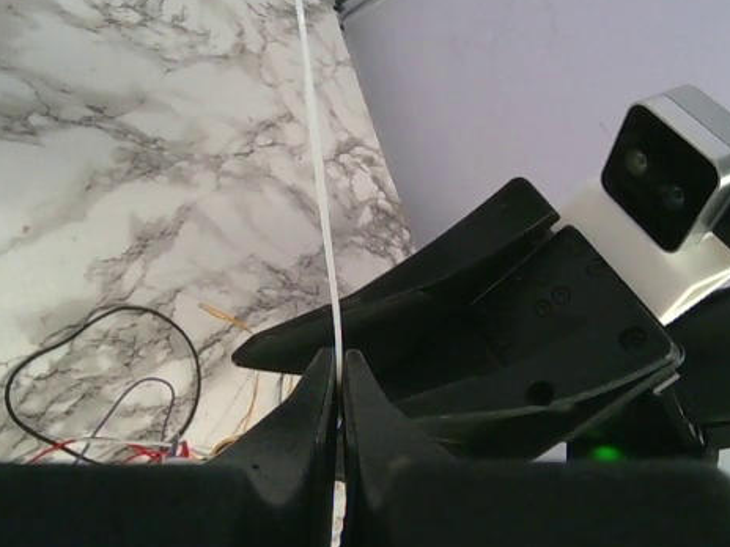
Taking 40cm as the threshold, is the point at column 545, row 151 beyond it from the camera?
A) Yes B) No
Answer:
A
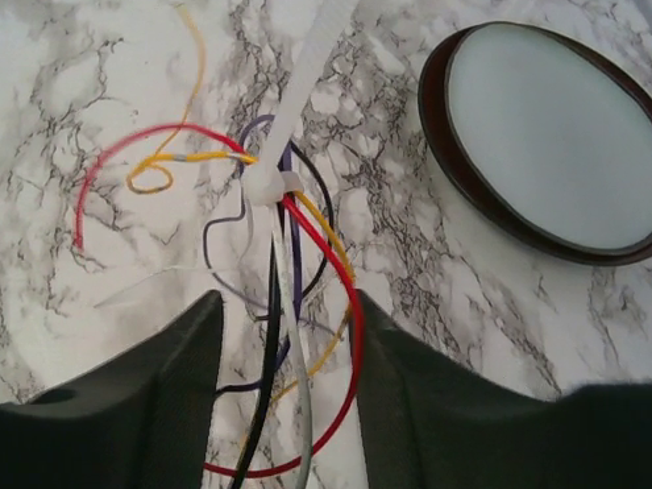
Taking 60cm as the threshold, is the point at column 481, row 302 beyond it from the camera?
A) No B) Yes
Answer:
A
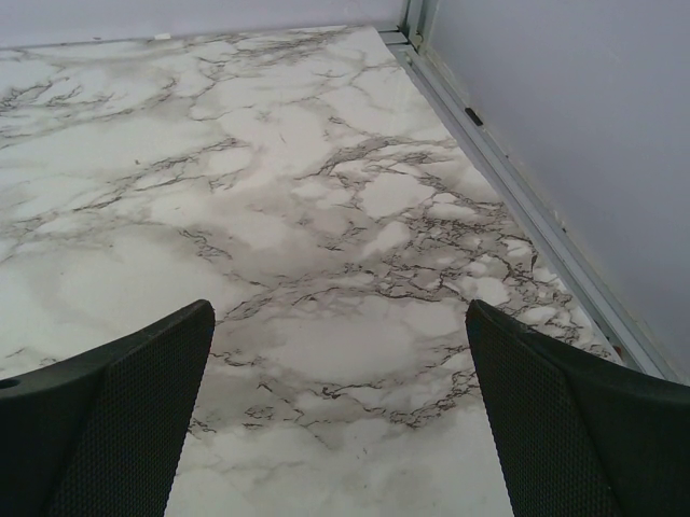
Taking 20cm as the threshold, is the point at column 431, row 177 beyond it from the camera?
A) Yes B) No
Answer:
A
